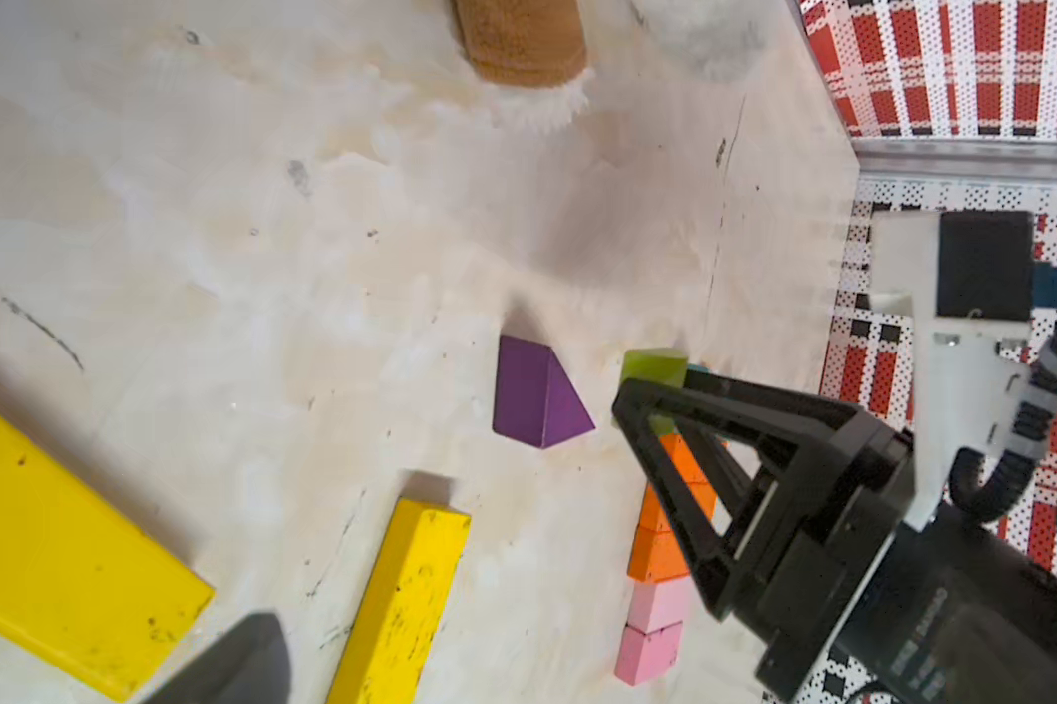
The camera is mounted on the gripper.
Q: If the arm drove the camera straight at either of the pink block at 651,652 or the purple triangle block at 538,406 at the same speed, which would leave less time to stop before impact?
A: the purple triangle block
Q: In a depth map from this camera where larger values mean farther, would the pink block at 651,652 have a larger value than the purple triangle block at 538,406?
A: yes
Q: If the photo were a map with north at the top, would the pink block at 651,652 be north of the purple triangle block at 538,406?
A: no
